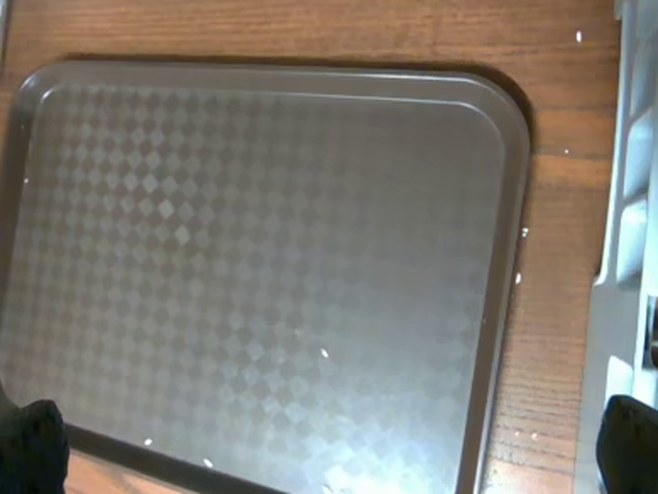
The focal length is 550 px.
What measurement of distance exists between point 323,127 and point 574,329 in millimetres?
203

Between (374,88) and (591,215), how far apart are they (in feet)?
0.510

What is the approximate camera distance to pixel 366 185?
364 millimetres

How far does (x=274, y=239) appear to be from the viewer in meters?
0.383

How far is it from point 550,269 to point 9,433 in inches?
12.03

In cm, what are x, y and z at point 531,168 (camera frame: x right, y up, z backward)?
(12.2, 4.7, -33.2)

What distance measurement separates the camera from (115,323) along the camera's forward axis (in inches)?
16.63

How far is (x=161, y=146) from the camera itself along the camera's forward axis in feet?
1.367

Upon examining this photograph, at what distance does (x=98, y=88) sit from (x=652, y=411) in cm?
45.2

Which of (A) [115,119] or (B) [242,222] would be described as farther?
(A) [115,119]

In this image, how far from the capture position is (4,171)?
0.456 meters

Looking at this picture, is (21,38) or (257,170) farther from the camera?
(21,38)

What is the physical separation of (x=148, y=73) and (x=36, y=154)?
0.415 feet

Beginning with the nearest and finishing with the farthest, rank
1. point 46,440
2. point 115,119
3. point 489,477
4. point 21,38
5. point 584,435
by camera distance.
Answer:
point 46,440
point 584,435
point 489,477
point 115,119
point 21,38

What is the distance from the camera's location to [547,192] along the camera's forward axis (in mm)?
329

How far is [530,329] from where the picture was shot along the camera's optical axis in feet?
1.078

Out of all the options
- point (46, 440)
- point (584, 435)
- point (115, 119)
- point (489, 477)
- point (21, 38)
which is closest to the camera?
point (46, 440)

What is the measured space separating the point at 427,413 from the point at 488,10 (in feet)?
0.839

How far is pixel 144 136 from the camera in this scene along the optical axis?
422 mm

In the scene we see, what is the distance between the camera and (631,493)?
87 millimetres

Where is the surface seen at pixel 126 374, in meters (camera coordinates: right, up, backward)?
(-0.156, -0.098, -0.417)

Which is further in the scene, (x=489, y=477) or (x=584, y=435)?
(x=489, y=477)

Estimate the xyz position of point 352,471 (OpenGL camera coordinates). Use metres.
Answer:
(0.015, -0.146, -0.358)
